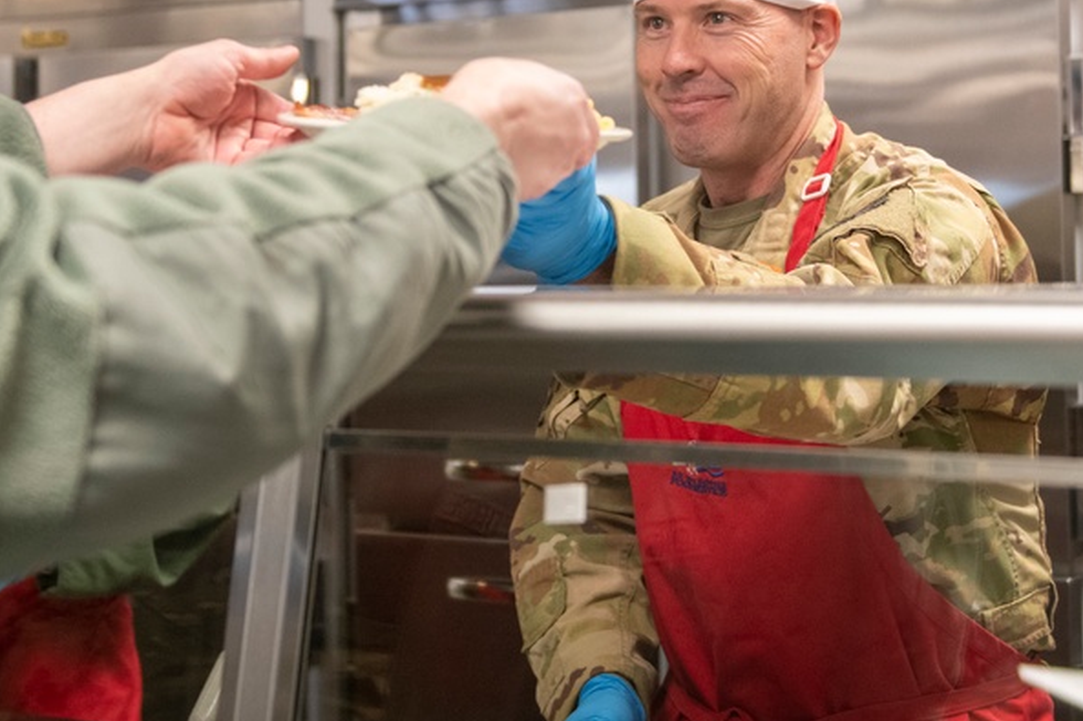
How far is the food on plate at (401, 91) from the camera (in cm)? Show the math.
Endpoints: (354, 100), (450, 76)
Real size ≈ 7.6 cm
Size in the image = √((450 - 354)² + (100 - 76)²) = 99 px
Focal length ≈ 1810 px
Distance = focal length × real size / size in the image = 1810 × 7.6 / 99 = 138.9 cm
